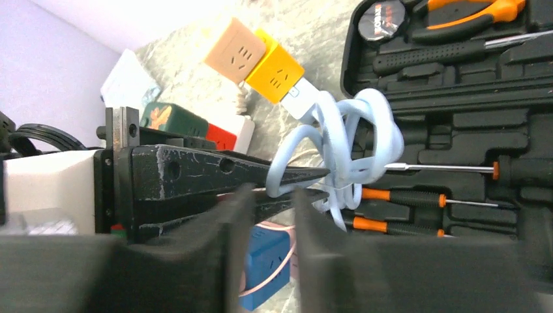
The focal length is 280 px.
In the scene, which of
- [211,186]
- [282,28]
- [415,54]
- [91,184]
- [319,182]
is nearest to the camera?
[91,184]

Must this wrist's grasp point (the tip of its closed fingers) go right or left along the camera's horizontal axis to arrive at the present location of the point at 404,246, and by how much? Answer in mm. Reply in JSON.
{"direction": "right", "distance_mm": 20}

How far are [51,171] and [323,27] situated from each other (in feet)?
1.307

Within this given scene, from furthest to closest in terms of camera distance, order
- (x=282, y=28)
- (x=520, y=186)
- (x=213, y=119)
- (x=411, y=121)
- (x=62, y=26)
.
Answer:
(x=62, y=26) → (x=213, y=119) → (x=282, y=28) → (x=411, y=121) → (x=520, y=186)

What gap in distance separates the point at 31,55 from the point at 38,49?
0.081 ft

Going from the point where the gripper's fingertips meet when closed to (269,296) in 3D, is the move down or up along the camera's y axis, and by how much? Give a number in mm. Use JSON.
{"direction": "down", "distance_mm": 120}

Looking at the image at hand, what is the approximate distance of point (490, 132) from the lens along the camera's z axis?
241 mm

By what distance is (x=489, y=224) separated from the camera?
0.222 metres

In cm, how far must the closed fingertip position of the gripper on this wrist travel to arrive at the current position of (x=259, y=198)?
1.1

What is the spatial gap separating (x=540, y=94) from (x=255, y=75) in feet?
0.863

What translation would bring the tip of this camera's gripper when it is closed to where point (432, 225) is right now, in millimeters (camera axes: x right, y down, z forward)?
(137, 43, 97)

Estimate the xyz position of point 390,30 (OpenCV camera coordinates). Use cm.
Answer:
(12.3, -14.0, 31.7)

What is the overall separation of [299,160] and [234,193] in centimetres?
24.8

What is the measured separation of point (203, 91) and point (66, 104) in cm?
43.6

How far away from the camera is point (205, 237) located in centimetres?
7.8

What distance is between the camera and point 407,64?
301 millimetres

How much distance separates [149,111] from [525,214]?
371 mm

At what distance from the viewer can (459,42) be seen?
0.277 m

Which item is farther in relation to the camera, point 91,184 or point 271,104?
point 271,104

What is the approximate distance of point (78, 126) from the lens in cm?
73.6

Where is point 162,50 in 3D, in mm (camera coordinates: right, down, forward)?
(-293, -258, 693)

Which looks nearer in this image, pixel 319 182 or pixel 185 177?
pixel 185 177

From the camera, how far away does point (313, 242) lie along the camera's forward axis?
7.5 cm

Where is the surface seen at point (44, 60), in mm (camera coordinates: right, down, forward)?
(-580, -231, 683)

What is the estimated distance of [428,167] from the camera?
25.5 cm

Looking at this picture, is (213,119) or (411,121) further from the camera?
(213,119)

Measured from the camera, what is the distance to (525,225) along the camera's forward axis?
21.5 cm
